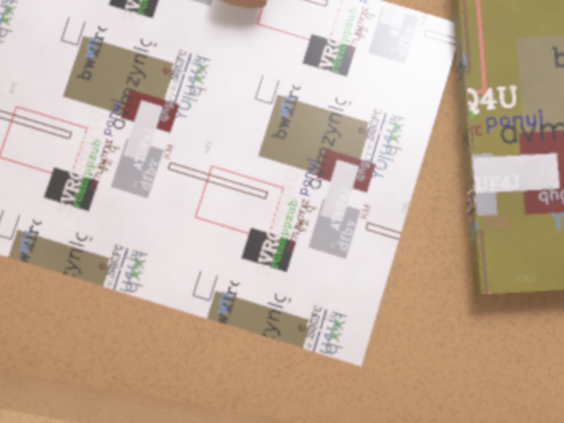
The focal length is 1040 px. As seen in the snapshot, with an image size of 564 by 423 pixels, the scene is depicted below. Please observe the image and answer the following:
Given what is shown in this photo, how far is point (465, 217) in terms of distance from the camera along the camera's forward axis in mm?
606

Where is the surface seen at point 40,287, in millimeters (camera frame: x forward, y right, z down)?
(608, -139, 44)

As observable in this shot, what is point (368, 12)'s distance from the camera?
621 millimetres

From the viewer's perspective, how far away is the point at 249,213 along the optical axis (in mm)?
609

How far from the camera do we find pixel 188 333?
0.603 meters

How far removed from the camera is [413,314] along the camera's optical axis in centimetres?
60.1

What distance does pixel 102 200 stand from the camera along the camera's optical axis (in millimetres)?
612

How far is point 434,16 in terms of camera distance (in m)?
0.619

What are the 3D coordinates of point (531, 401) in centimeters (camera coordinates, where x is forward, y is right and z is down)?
(59.4, 14.2, 10.8)

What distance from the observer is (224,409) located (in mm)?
598

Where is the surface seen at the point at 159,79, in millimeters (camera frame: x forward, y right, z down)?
(619, -72, -78)

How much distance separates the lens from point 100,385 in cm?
60.1
